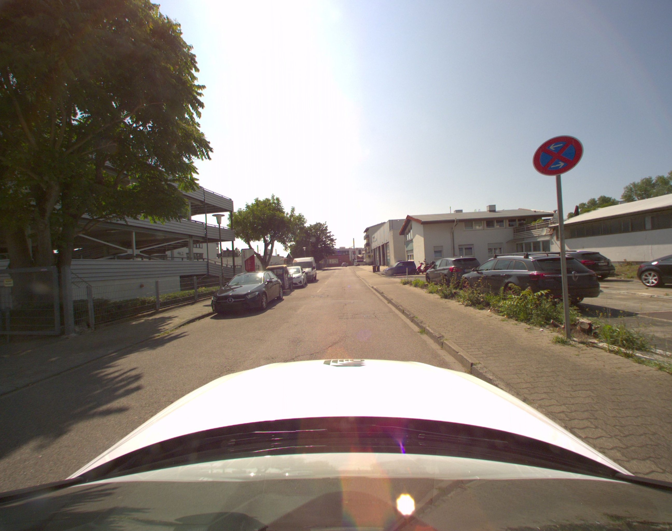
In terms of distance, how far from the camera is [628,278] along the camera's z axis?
12.4 metres

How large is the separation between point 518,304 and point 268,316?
6.55m

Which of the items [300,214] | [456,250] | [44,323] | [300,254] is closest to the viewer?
[44,323]

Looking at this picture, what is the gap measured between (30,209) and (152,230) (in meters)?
9.88

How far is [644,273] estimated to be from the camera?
966 cm

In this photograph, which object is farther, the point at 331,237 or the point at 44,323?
the point at 331,237

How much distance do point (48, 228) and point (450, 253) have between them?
28302mm

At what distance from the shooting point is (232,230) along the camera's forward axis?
2987 centimetres

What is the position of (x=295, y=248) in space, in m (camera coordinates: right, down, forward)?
(-11.96, -3.98, 66.49)

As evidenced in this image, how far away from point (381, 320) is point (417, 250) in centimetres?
2447

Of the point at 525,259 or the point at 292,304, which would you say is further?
the point at 292,304

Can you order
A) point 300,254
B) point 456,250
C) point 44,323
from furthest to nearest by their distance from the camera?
point 300,254 → point 456,250 → point 44,323

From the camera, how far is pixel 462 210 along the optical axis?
31618mm

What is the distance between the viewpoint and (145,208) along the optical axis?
29.7 feet

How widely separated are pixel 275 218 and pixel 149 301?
2373 centimetres

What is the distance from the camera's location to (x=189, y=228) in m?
19.6

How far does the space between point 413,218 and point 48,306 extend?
27915 mm

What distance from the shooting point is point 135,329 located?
674 centimetres

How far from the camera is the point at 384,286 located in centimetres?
1531

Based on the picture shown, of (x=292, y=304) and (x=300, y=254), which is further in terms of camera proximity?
(x=300, y=254)

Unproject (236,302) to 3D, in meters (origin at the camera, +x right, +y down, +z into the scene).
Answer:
(-3.53, 1.29, 8.49)

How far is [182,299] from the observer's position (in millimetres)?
11590

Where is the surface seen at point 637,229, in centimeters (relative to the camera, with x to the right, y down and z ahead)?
(1861, -216, 1579)
